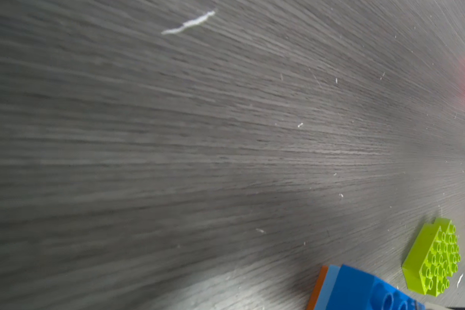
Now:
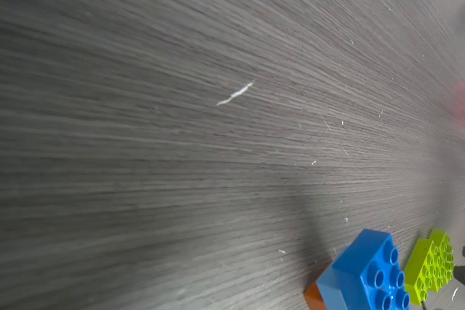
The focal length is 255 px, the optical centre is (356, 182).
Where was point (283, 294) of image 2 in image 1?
[262, 281]
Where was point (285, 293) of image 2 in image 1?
[266, 281]
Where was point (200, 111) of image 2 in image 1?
[136, 39]
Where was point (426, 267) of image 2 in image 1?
[432, 253]
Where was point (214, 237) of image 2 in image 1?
[164, 209]
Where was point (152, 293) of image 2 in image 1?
[69, 281]
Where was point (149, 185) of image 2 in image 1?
[56, 133]
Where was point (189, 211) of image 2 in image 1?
[124, 173]
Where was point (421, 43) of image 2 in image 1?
[429, 1]
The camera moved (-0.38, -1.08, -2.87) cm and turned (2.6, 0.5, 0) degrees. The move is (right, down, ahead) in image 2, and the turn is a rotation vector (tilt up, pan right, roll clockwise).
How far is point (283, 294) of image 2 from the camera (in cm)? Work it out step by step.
Match in image 1: (262, 281)
Lens distortion: small, but non-square pixels can throw off triangulation
Depth ≈ 15.3 cm
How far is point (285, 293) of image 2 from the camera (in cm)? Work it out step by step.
Match in image 1: (266, 281)
Lens distortion: small, but non-square pixels can throw off triangulation
Depth ≈ 15.4 cm
